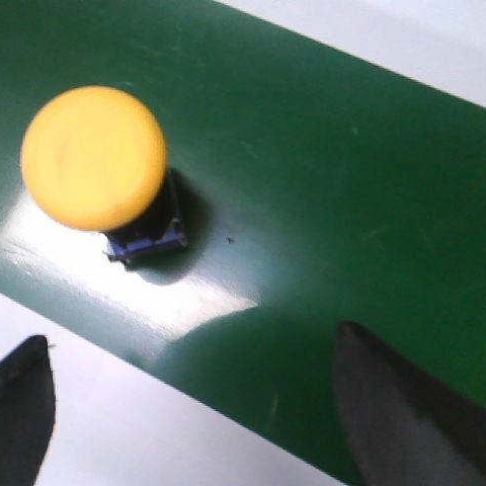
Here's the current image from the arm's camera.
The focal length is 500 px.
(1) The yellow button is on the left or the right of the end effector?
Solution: left
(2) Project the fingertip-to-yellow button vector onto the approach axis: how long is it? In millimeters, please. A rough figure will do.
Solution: 30
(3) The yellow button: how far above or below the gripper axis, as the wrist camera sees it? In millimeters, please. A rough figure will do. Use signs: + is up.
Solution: +44
